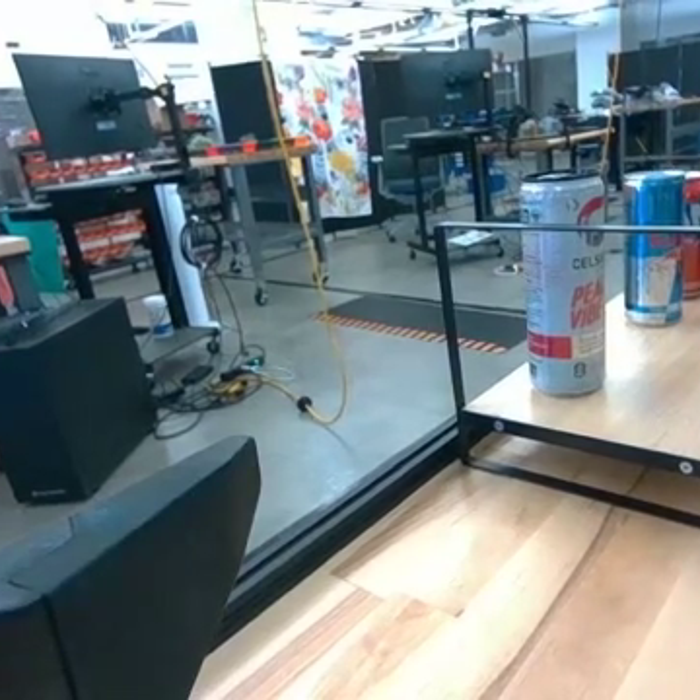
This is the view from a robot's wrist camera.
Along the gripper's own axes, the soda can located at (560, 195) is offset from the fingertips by sixty-eight millimetres to the right, fourteen millimetres up and three hundred twenty-seven millimetres forward.
